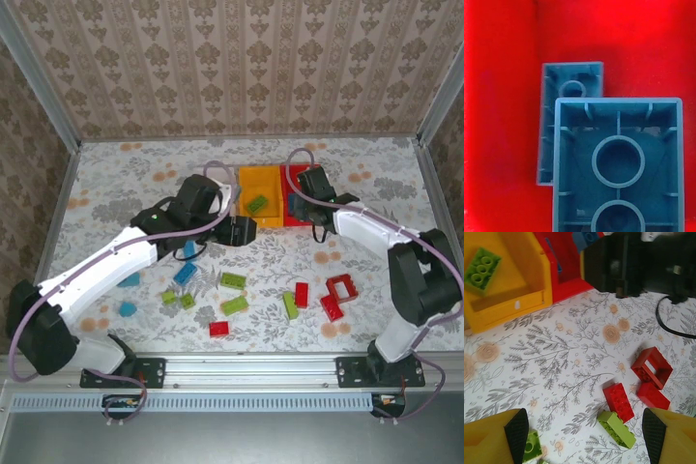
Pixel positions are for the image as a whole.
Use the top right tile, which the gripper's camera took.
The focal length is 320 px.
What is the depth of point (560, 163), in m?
0.08
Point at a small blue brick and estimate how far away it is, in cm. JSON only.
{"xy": [570, 121], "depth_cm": 9.2}
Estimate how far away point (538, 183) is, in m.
0.15
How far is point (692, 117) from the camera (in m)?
0.18
